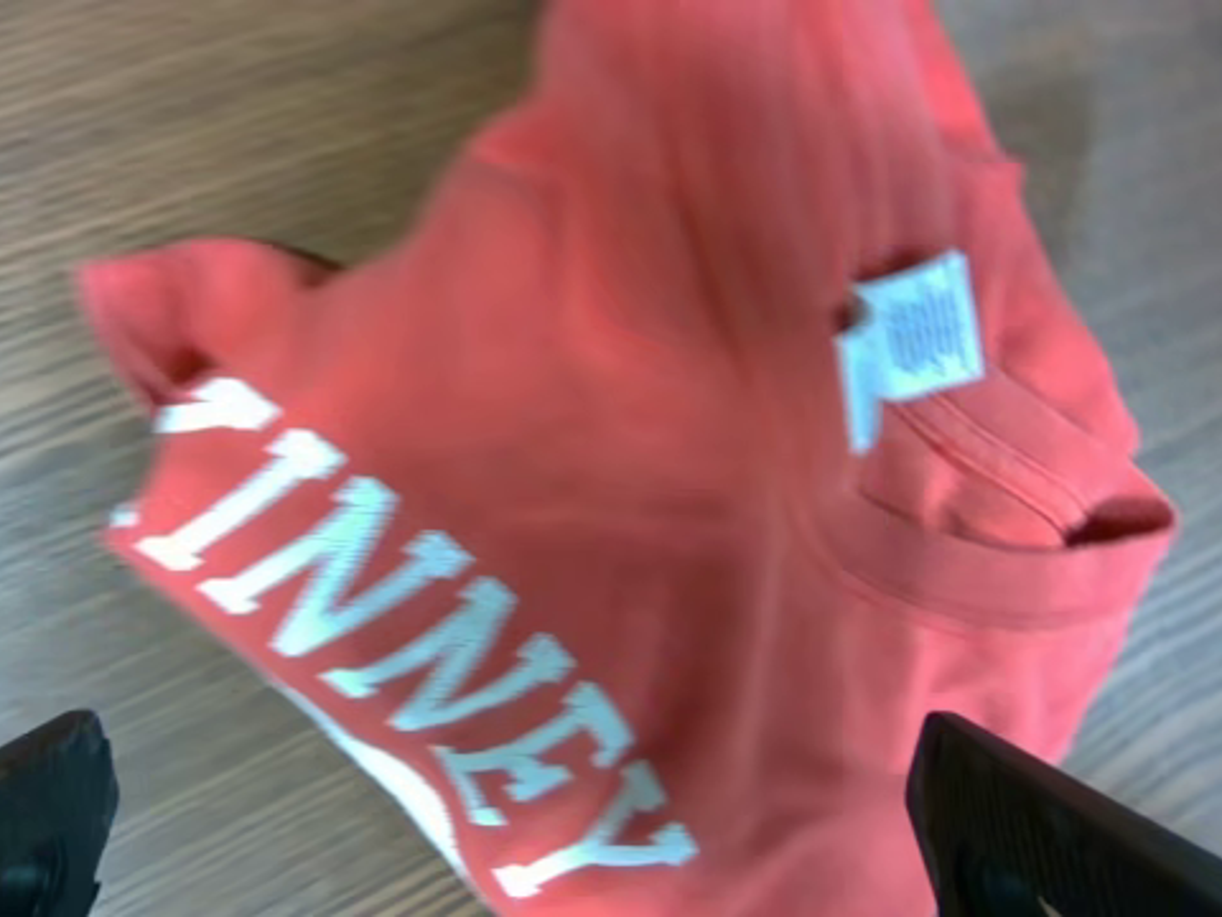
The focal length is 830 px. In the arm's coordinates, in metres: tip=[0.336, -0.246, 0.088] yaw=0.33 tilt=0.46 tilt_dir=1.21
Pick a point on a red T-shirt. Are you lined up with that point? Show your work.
Red T-shirt: pixel (512, 508)
Where the gripper would land: (418, 617)
Error right in the image ≈ 0.018 m
Error up in the image ≈ 0.019 m
Image right, in the arm's axes = (cos(yaw), sin(yaw)) = (cos(0.33), sin(0.33)) = (0.946, 0.324)
Image up, in the arm's axes = (-sin(yaw), cos(yaw)) = (-0.324, 0.946)
Move = error right * image right + error up * image up = 0.018 * (0.946, 0.324) + 0.019 * (-0.324, 0.946) = (0.011, 0.024) m
Goal = tip + move = (0.336, -0.246) + (0.011, 0.024) = (0.347, -0.222) m
Distance to move = sqrt(0.011^2 + 0.024^2) = 0.026 m
Lined up (within 0.02 m)? 0.026 >= 0.02, so no
